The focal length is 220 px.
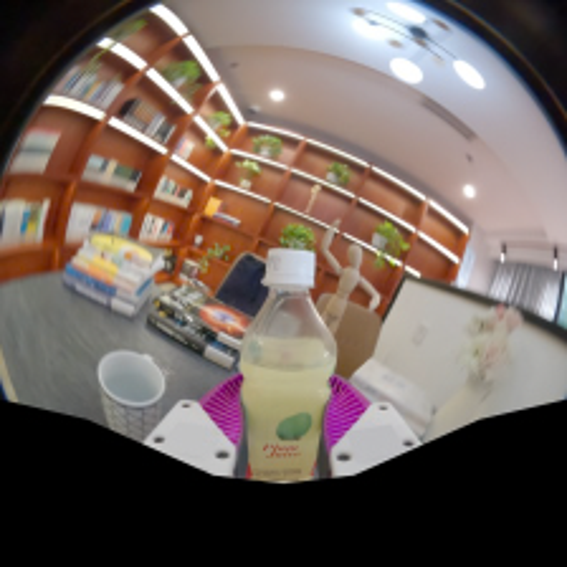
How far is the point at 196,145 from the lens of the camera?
1.888 metres

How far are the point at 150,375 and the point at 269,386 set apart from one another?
0.180 metres

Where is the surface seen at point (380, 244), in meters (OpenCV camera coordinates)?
(1.033, -0.409, 2.203)

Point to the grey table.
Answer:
(64, 342)

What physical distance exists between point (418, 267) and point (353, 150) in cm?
159.6

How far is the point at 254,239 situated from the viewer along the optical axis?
2.409 metres

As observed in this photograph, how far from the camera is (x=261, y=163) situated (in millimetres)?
2301

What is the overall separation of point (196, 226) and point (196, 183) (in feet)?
1.693

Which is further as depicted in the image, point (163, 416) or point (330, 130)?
point (330, 130)

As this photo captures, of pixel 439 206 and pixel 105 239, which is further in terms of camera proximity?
pixel 439 206

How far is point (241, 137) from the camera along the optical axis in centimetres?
221.9

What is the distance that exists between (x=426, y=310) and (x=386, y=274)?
156.4 centimetres

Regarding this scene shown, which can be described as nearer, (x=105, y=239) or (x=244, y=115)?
(x=105, y=239)

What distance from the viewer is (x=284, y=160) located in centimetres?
228.1

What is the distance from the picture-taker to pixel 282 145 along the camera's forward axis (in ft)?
7.392

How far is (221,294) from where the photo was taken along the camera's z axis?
3.480 feet

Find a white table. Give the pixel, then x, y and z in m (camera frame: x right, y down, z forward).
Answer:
[411, 305], at (0.700, 0.126, 1.080)

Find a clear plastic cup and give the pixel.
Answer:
(132, 393)

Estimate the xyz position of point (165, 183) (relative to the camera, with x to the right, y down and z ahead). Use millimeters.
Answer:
(-1140, -945, 1739)

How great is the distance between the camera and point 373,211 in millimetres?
2300
